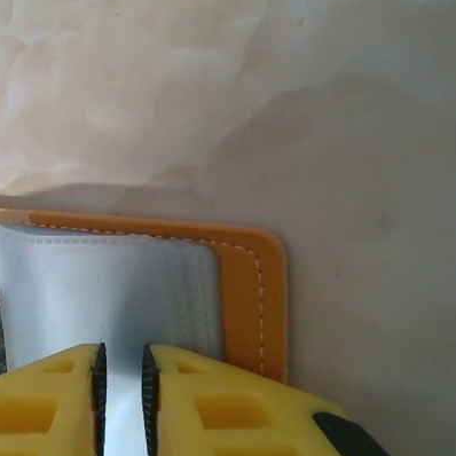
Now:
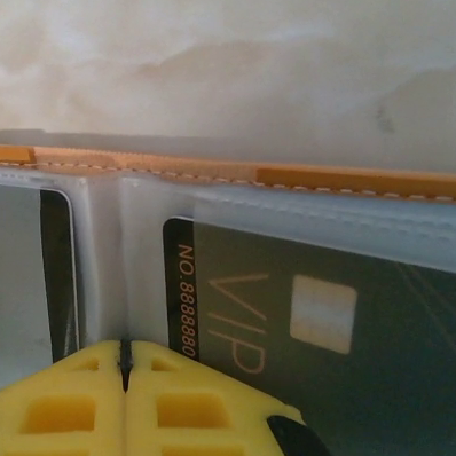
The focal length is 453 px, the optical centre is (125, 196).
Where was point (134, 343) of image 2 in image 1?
on the gripper
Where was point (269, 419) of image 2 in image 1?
on the gripper
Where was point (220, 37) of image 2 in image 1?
[28, 170]
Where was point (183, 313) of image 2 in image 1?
moved
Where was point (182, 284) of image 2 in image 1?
moved
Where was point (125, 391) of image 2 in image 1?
on the gripper
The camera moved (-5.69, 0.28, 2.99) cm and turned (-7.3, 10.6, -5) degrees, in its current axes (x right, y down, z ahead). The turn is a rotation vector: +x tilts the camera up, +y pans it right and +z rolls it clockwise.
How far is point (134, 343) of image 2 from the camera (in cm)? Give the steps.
In image 1: it moves with the camera, so can't triangulate
Estimated depth ≈ 8.7 cm
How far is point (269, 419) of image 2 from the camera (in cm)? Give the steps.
In image 1: it moves with the camera, so can't triangulate
Estimated depth ≈ 6.2 cm
